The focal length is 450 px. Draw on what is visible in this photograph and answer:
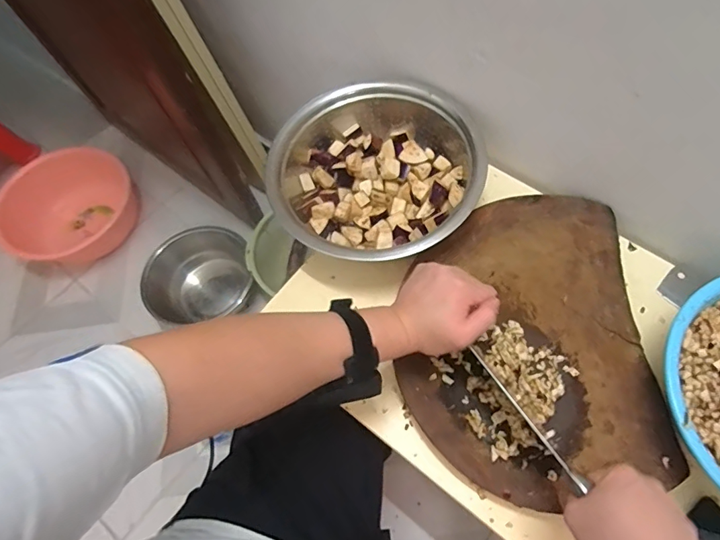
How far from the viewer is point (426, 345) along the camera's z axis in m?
0.428

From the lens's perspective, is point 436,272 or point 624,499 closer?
point 624,499

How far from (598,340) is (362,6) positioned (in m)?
1.085

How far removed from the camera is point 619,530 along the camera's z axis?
304mm

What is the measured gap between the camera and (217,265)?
3.982 ft

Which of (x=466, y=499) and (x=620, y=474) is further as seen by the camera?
(x=466, y=499)

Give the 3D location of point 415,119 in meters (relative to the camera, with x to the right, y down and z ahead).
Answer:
(0.086, -0.227, 0.669)

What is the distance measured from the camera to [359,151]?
2.133 feet

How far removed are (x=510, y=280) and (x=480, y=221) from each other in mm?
91

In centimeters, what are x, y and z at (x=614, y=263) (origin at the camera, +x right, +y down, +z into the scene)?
(31.9, -0.8, 52.9)

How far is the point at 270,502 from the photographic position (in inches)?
19.11

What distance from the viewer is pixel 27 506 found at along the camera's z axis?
23.1 cm

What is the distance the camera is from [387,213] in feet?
2.037

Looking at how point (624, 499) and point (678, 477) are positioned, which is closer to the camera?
point (624, 499)

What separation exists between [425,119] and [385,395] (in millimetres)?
403

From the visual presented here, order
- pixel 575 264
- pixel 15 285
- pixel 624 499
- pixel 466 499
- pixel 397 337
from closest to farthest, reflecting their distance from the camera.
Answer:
1. pixel 624 499
2. pixel 397 337
3. pixel 466 499
4. pixel 575 264
5. pixel 15 285

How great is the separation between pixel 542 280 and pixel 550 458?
0.673ft

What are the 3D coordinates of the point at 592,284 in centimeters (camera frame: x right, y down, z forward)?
(28.8, 1.8, 52.5)

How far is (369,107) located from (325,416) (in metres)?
0.436

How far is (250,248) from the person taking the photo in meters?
1.082

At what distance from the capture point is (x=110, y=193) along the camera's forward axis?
1340 mm

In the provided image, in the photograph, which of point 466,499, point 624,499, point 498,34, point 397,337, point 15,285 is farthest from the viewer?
point 15,285

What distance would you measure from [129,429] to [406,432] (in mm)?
324
